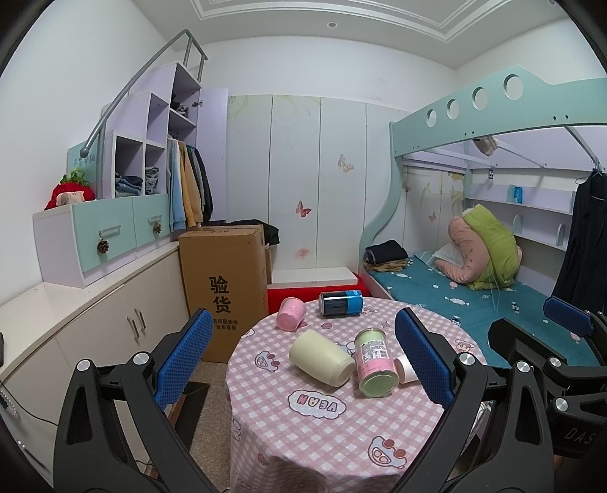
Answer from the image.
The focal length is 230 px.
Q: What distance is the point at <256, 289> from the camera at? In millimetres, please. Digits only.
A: 1222
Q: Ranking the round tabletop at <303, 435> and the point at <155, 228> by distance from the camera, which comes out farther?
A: point at <155, 228>
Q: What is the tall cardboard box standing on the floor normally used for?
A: Packing and shipping goods
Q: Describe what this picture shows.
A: A robot's grippers reach toward a round table with a pink checked cloth holding several cups and containers, in a bedroom with a teal-framed bunk bed, cabinets and a large cardboard box.
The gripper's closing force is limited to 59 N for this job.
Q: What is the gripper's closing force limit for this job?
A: The closing force limit is 59 N.
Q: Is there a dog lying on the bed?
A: No, there is no dog on the bed.
